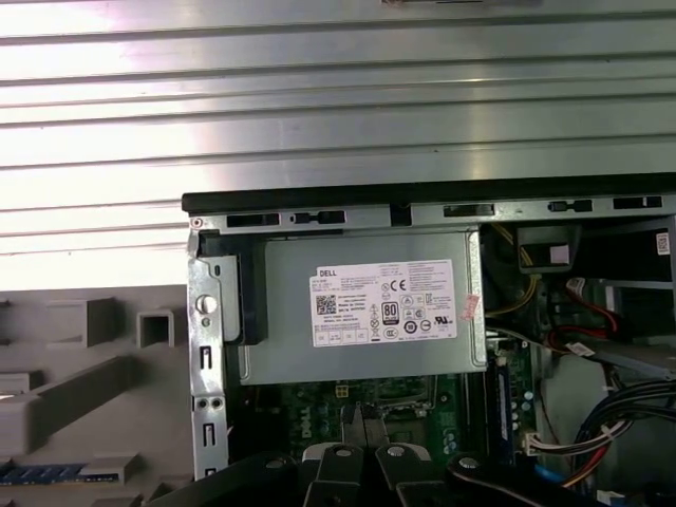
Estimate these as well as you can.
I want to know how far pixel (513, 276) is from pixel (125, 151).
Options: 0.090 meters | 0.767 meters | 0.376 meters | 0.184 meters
0.376 meters
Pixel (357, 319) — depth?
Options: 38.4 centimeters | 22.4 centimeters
22.4 centimeters
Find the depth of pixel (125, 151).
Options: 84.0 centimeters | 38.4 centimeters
38.4 centimeters
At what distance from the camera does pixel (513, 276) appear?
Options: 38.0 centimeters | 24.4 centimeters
38.0 centimeters
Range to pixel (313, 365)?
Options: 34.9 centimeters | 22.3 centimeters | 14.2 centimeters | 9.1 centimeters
22.3 centimeters
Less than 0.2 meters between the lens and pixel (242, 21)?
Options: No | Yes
No
